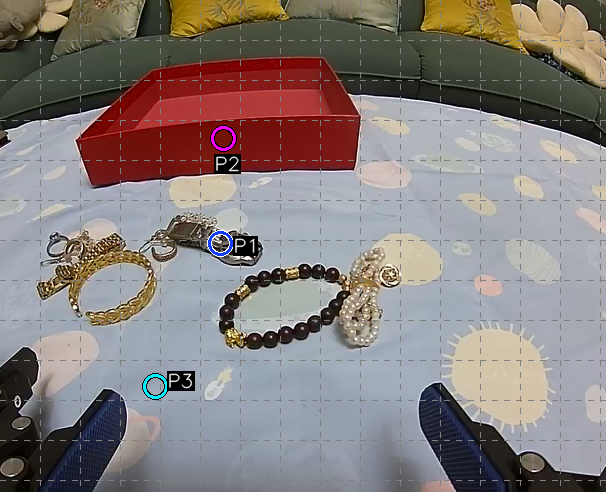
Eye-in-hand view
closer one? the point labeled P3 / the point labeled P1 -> point labeled P3
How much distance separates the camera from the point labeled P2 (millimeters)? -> 273
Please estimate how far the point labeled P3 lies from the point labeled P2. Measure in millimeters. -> 195
